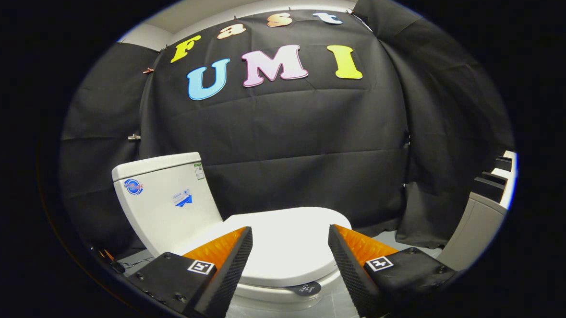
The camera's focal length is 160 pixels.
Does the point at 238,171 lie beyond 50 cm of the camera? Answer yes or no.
yes
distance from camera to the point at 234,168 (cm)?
83.0 cm
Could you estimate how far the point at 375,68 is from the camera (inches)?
26.9 in
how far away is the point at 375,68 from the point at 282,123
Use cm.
72.5 cm
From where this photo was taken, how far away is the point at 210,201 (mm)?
535 mm
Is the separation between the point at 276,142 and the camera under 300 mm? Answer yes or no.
no
